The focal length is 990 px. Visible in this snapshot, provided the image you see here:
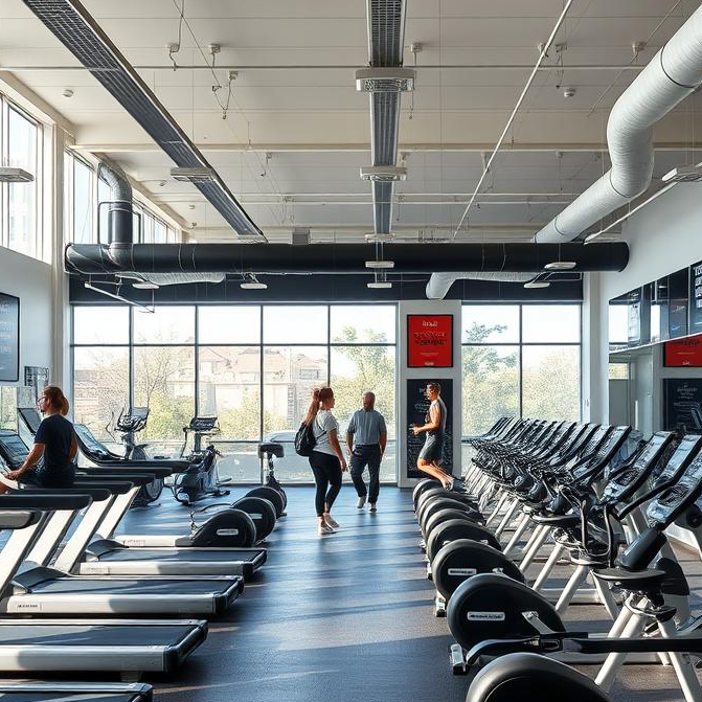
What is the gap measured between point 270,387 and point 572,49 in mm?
8876

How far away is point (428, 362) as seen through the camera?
15.7m

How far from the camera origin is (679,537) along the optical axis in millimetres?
9507

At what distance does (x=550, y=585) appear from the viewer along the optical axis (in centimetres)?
694

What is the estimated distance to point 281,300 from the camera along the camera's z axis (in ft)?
53.6

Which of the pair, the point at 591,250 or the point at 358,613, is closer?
the point at 358,613

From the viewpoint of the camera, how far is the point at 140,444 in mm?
14029

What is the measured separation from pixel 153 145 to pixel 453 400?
19.8 feet

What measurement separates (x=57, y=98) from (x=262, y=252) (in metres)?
2.89

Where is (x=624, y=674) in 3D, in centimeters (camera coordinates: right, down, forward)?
(133, 157, 468)

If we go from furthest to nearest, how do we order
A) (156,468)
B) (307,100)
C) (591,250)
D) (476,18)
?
(591,250) > (307,100) > (476,18) > (156,468)

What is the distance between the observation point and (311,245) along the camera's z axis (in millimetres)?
12253

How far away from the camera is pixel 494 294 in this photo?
1611cm

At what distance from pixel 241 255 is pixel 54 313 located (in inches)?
118

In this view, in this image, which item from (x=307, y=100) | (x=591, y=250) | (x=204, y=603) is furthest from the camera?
(x=591, y=250)

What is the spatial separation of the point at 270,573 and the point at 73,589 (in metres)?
1.85

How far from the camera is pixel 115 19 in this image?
8926 mm

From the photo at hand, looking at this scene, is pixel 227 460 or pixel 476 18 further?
pixel 227 460

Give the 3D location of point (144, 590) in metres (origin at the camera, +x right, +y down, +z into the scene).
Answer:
(-1.28, 1.49, 6.10)

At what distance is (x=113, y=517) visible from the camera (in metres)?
7.86

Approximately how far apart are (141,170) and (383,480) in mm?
6273

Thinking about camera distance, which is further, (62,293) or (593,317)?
(593,317)

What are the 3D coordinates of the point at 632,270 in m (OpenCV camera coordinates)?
(3.82, -1.09, 13.37)
